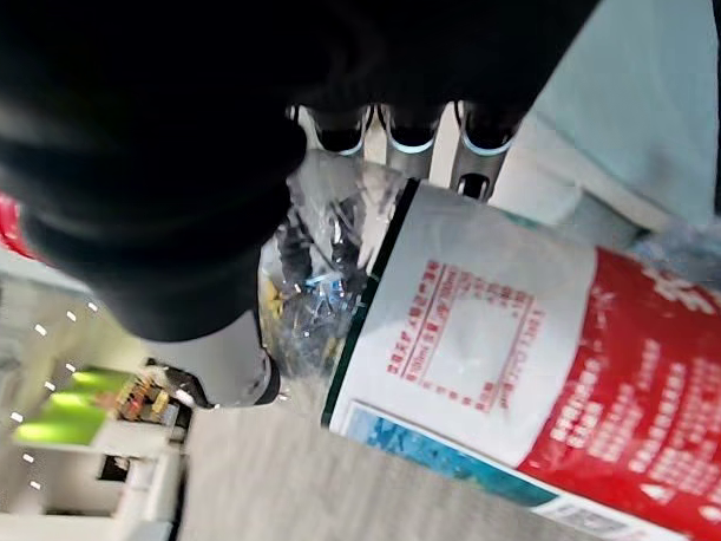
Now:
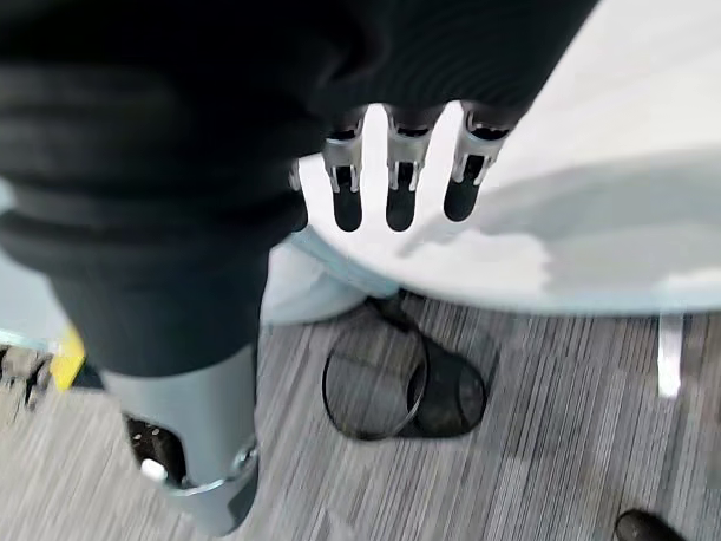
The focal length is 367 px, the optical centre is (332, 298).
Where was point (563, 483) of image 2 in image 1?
out of view
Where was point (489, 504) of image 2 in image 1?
out of view
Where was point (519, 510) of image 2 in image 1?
out of view
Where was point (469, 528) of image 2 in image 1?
out of view
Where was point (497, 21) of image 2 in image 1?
on the gripper
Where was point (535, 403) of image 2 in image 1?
out of view
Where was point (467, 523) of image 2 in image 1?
out of view
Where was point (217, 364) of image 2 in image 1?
on the gripper
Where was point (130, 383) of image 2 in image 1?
on the gripper
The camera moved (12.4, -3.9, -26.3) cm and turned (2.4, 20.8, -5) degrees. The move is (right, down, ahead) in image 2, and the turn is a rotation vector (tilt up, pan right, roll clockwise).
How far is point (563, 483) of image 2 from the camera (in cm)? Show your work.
In image 1: out of view, so can't triangulate
Depth by eye ≈ 59.0 cm
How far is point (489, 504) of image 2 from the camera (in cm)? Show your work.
In image 1: out of view, so can't triangulate
Depth by eye ≈ 65.0 cm
